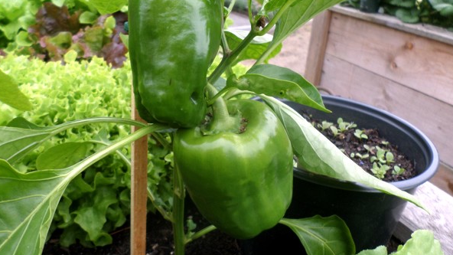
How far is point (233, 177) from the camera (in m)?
0.245
